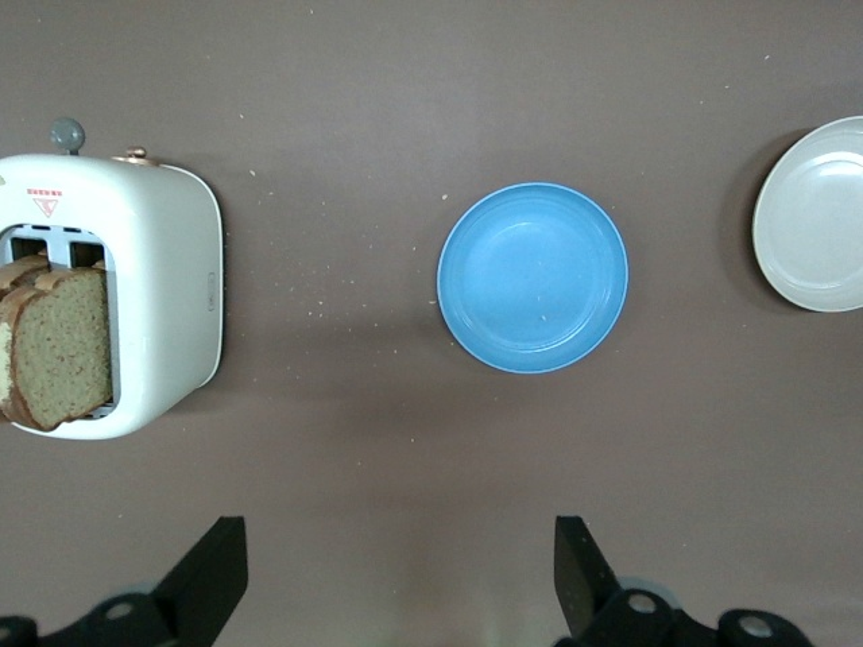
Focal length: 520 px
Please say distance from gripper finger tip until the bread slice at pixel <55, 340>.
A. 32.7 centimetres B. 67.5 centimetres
A. 32.7 centimetres
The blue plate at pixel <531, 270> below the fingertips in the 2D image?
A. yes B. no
B. no
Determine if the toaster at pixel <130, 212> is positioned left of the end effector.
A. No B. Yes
B. Yes
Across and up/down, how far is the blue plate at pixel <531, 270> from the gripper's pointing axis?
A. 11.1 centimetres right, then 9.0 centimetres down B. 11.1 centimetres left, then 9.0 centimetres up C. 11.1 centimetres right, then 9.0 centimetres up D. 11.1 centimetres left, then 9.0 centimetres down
C. 11.1 centimetres right, then 9.0 centimetres up
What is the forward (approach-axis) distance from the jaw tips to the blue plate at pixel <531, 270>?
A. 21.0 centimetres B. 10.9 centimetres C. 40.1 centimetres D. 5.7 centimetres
C. 40.1 centimetres
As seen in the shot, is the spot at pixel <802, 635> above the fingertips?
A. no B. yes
A. no
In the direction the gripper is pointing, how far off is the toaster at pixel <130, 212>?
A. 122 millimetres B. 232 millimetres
B. 232 millimetres
